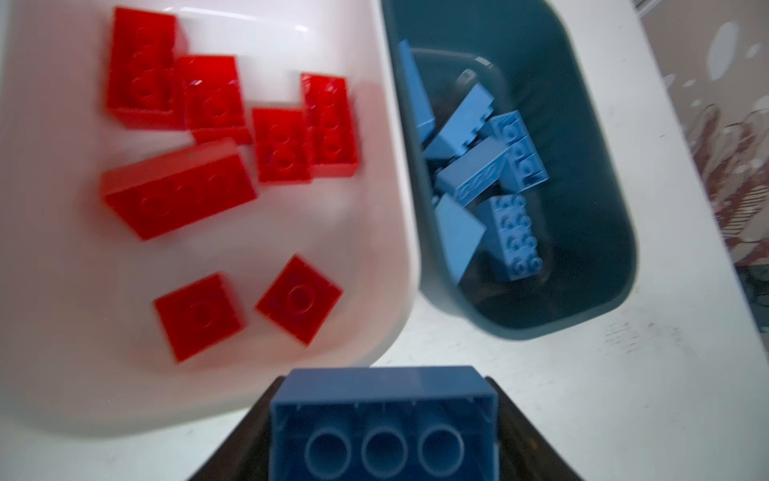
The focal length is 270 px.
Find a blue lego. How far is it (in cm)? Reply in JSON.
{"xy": [417, 89], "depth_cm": 19.6}
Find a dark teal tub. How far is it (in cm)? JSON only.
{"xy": [498, 42], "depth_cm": 25.2}
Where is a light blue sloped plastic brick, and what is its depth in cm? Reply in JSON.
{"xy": [468, 176], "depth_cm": 19.5}
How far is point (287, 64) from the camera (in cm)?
20.4
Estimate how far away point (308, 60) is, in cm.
21.1
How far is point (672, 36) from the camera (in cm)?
42.0
